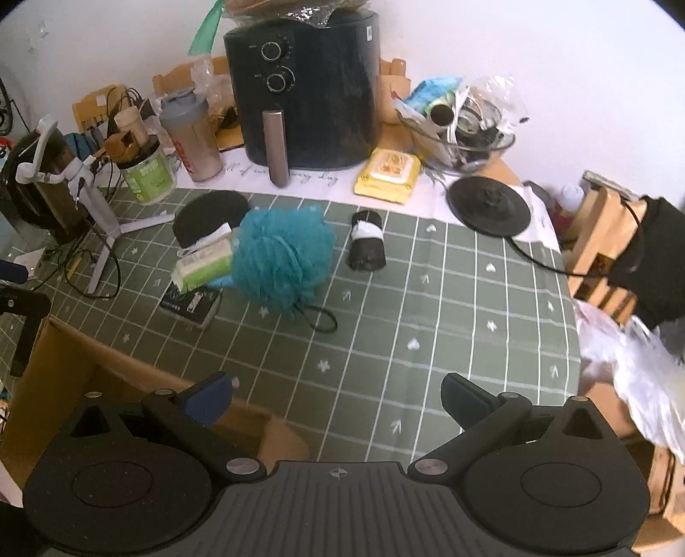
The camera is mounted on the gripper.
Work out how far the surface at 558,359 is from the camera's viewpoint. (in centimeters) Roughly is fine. 34 centimeters
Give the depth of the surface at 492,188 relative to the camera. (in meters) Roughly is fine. 0.50 meters
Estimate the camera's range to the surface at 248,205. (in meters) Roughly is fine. 0.47 meters
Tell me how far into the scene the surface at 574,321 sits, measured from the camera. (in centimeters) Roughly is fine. 37 centimeters
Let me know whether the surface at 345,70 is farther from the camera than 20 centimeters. Yes
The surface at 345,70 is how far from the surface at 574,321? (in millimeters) 498 millimeters
